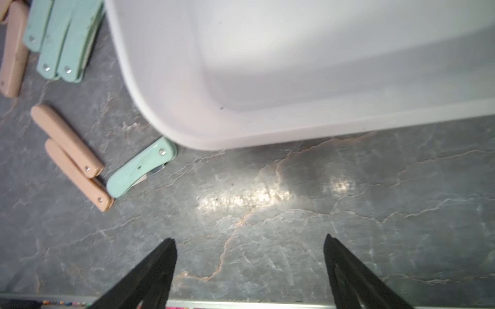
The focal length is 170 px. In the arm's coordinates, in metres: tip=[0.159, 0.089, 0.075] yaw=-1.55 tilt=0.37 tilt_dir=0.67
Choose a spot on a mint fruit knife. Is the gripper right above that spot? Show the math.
Mint fruit knife: pixel (150, 160)
Where the gripper would land: (265, 197)
Error right in the picture ≈ -0.112 m
Error up in the picture ≈ 0.028 m
Picture right, in the arm's axes = (cos(yaw), sin(yaw)) = (cos(-1.55), sin(-1.55)) = (0.021, -1.000)
Picture up, in the arm's axes = (-sin(yaw), cos(yaw)) = (1.000, 0.021)
Move = error right × picture right + error up × picture up = -0.112 × (0.021, -1.000) + 0.028 × (1.000, 0.021) = (0.026, 0.113) m
Goal = tip + move = (0.159, 0.089) + (0.026, 0.113) = (0.185, 0.202) m
Length of the move = √(0.026² + 0.113²) = 0.116 m
Lined up (within 0.02 m)? 0.116 ≥ 0.02, so no
